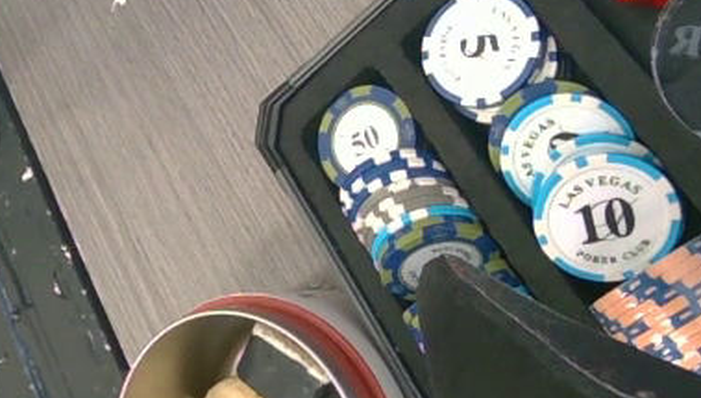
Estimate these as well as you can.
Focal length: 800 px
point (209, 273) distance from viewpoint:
0.383 meters
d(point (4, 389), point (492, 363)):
0.403 meters
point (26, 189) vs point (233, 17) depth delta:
0.062 meters
